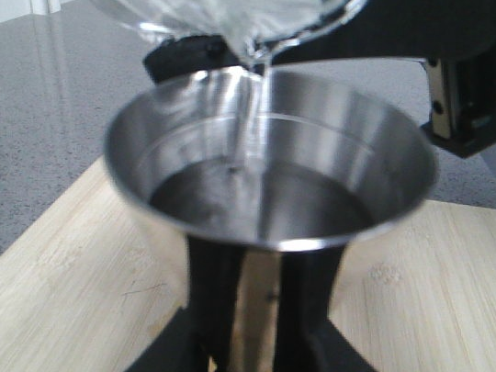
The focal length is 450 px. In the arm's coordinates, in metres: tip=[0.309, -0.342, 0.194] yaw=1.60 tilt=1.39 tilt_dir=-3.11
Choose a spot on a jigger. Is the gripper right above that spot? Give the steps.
Jigger: at (251, 220)
Where the gripper would land: (248, 321)
Offset right in the image: about -0.001 m
Offset up in the image: about -0.012 m (measured in the arm's xy plane; from this camera angle, the point appears above the landing spot)
Image right, in the arm's axes = (cos(yaw), sin(yaw)) = (cos(1.60), sin(1.60)) = (-0.029, 1.000)
Image up, in the arm's axes = (-sin(yaw), cos(yaw)) = (-1.000, -0.029)
Move = offset right * image right + offset up * image up = -0.001 * (-0.029, 1.000) + (-0.012) * (-1.000, -0.029) = (0.012, -0.001) m
Goal = tip + move = (0.309, -0.342) + (0.012, -0.001) = (0.321, -0.343) m
Distance to move = sqrt(0.012^2 + (-0.001)^2) = 0.012 m
Lined up (within 0.02 m)? 0.012 < 0.02, so yes
